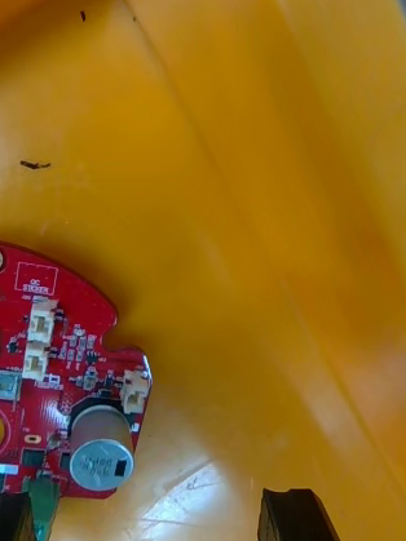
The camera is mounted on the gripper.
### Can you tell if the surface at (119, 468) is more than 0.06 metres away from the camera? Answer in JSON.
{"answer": true}

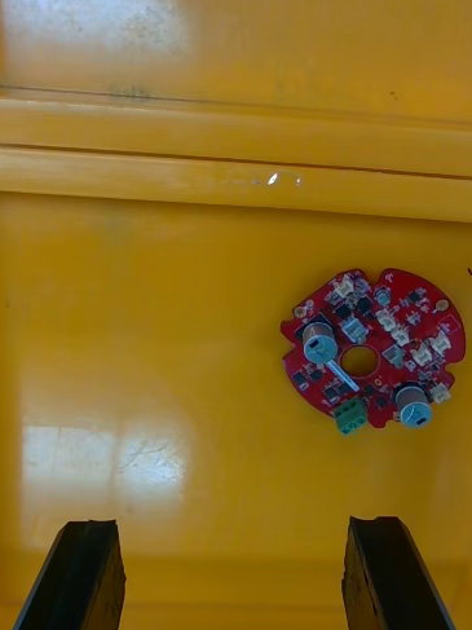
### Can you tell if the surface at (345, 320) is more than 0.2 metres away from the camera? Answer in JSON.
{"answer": true}

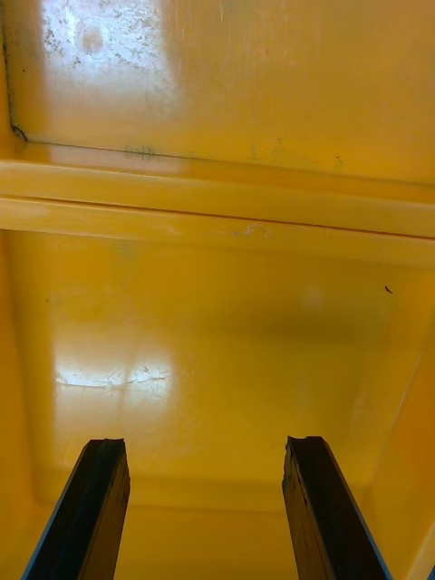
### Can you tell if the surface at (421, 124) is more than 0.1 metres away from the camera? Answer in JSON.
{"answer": true}

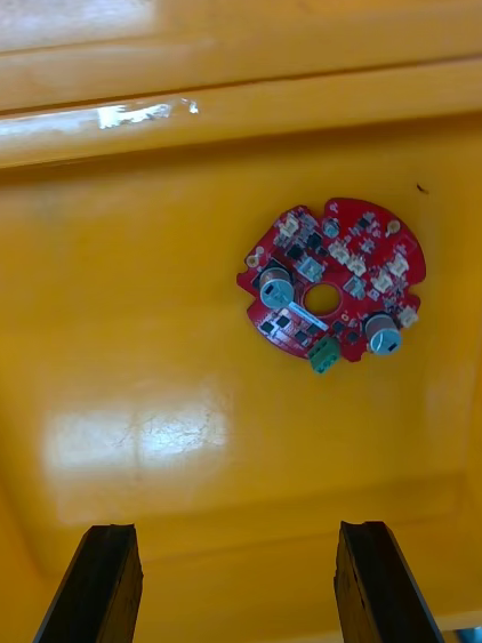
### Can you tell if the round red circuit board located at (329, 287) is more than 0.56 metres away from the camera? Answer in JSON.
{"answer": false}

